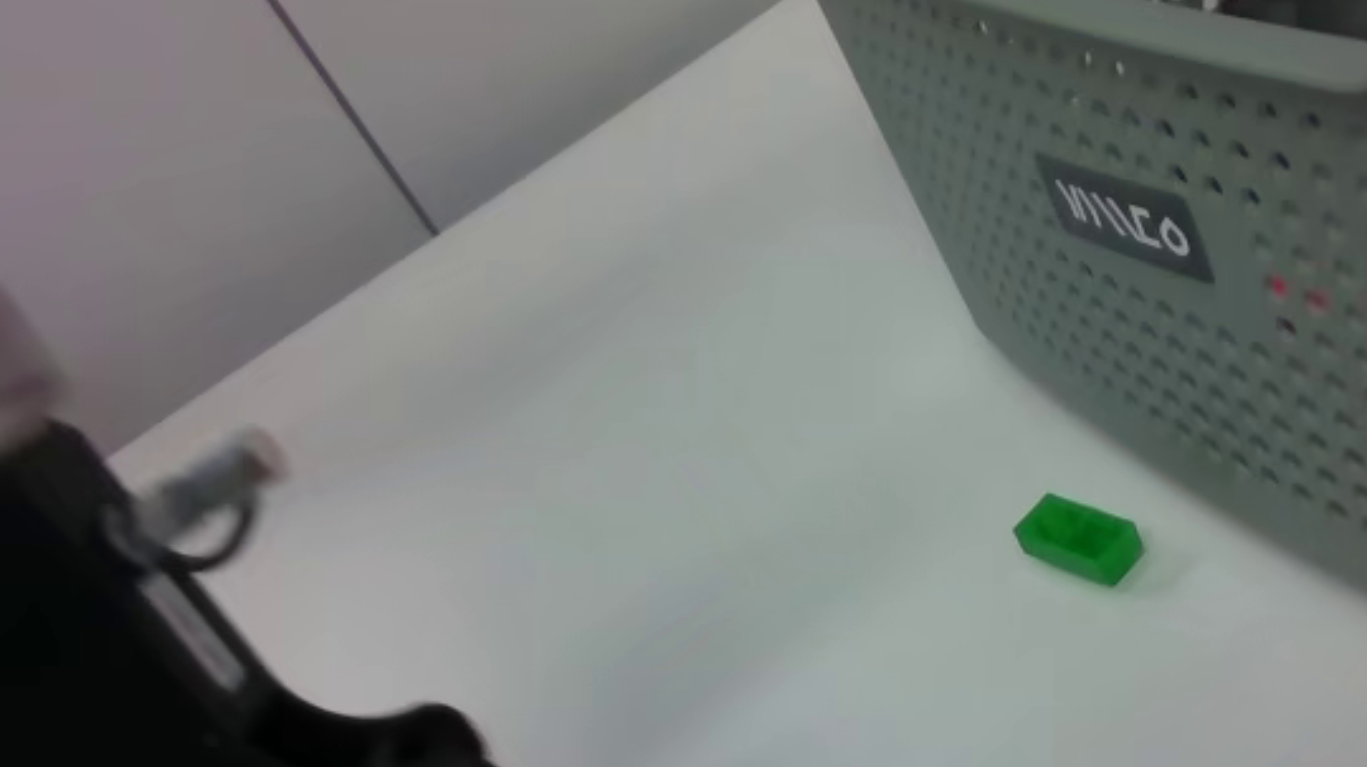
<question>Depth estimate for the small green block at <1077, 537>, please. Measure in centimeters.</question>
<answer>39.5</answer>
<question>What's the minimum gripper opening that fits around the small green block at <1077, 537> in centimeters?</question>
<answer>1.9</answer>
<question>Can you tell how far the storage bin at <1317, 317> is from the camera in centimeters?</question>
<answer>28.7</answer>
